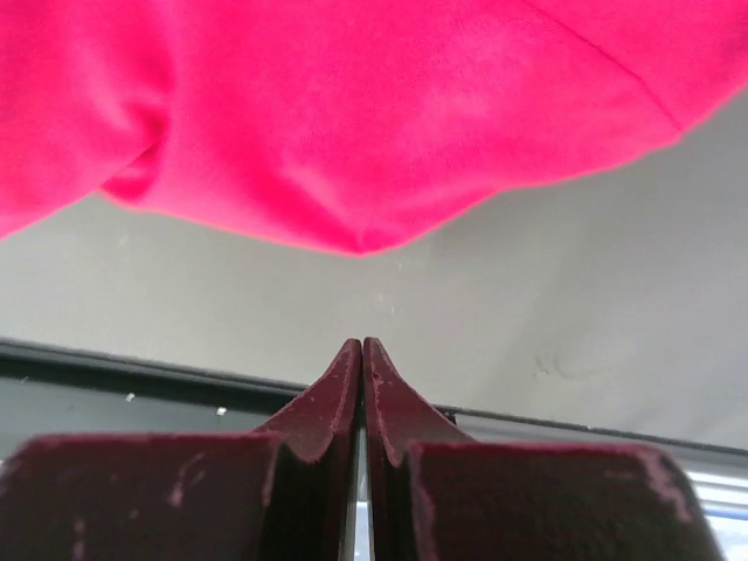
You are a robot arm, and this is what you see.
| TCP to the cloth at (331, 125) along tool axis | 40 millimetres |
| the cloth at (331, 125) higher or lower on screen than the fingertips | Higher |
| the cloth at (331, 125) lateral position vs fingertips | Left: 9 millimetres |
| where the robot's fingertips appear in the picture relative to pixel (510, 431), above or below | Above |
